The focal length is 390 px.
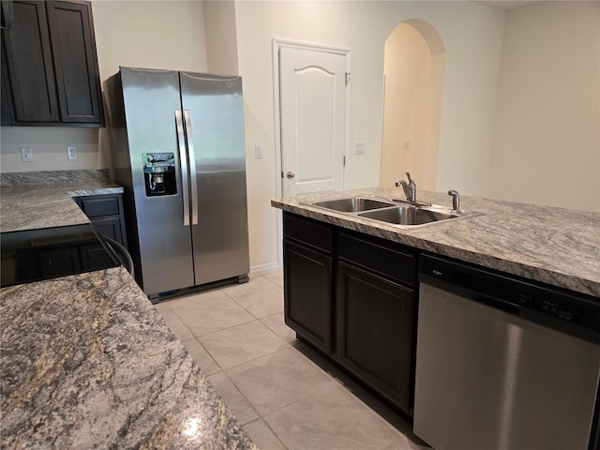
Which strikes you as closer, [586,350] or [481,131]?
[586,350]

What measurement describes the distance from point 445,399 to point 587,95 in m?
4.47

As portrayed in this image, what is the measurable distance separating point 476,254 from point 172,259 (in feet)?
8.15

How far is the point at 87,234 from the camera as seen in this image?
1566 millimetres

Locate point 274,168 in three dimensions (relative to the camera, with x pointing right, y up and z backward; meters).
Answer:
(-0.24, 0.54, -3.65)

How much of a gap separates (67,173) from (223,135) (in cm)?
137

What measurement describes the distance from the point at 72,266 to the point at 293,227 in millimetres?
1236

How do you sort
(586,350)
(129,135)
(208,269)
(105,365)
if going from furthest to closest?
(208,269)
(129,135)
(586,350)
(105,365)

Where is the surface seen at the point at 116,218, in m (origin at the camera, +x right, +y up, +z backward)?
(-1.43, 0.05, -3.01)

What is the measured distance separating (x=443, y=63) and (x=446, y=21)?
1.47 ft

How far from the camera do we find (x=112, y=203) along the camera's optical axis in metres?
2.97

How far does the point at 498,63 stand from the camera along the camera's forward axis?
505 centimetres

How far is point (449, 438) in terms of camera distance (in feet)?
4.86

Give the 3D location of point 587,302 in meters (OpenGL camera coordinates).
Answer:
(0.78, -0.21, -1.04)

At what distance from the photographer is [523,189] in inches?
199

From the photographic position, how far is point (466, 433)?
142 centimetres

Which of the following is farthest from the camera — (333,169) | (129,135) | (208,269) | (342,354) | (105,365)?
(333,169)

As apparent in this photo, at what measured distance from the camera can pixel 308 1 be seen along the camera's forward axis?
3.52 m

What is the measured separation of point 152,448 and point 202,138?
9.29 feet

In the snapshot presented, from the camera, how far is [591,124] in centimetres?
436

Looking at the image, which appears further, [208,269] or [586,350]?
[208,269]

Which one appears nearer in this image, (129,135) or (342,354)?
(342,354)

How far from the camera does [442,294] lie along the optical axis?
1.42m
